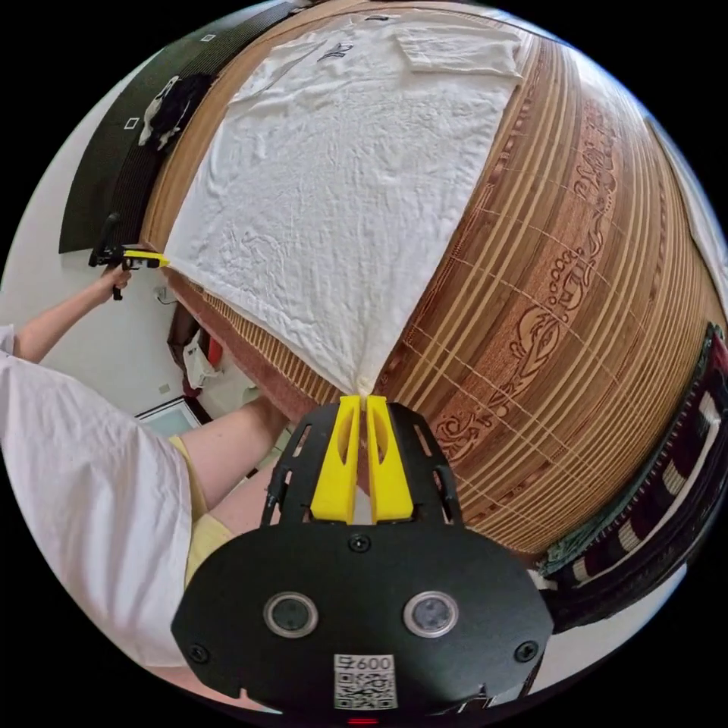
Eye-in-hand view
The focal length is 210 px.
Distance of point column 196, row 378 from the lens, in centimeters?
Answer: 138.9 cm
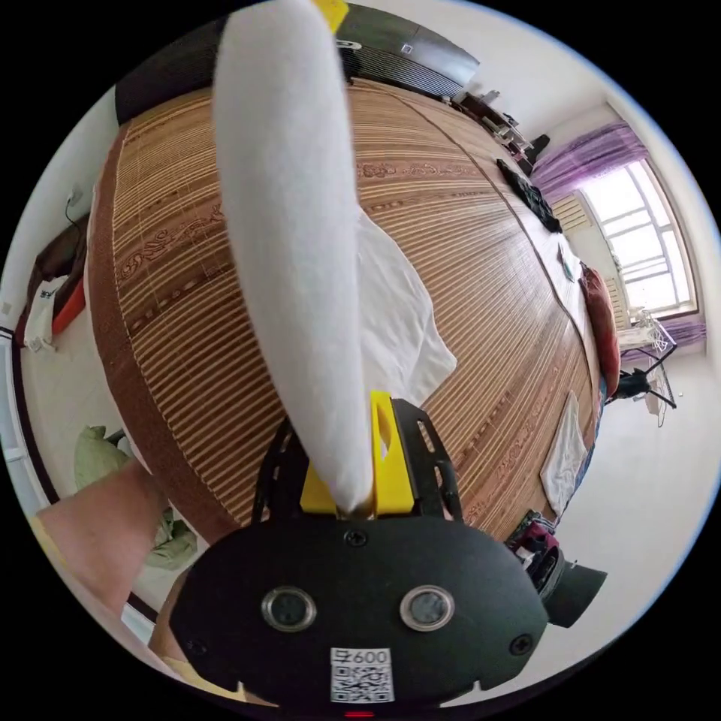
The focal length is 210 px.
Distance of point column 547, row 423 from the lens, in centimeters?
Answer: 40.8 cm
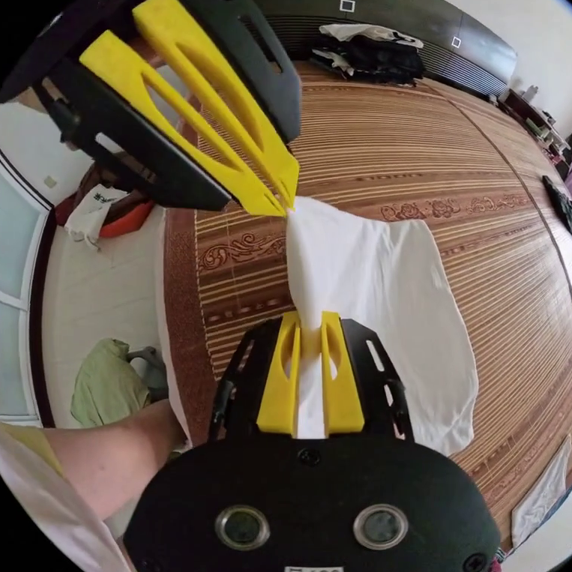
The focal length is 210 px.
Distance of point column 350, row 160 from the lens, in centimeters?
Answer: 36.8 cm
